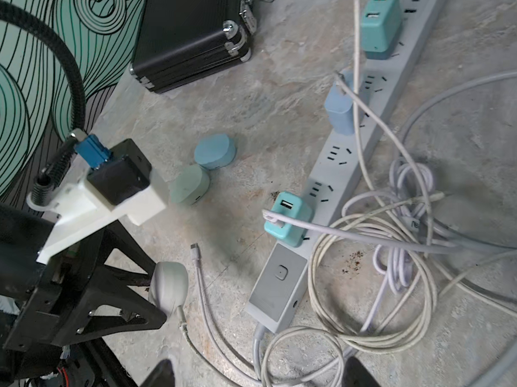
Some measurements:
- If a crop box centered on the grey power strip were slid until it was centered on the teal charger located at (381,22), would it slide left or right? Format: JSON
- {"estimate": "right"}
- With the picture turned half a revolution, where would the teal charger lie relative to the gripper, left or right? Format: JSON
- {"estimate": "left"}
- If you swept your eyes down from the top edge of the picture, which of the charging plug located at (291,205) or the teal charger would you come to first? Format: JSON
- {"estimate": "the teal charger"}
- If y increases upward from the bottom of the image, is the y of the grey power strip minus the y of the teal charger positive or negative? Format: JSON
- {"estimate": "negative"}
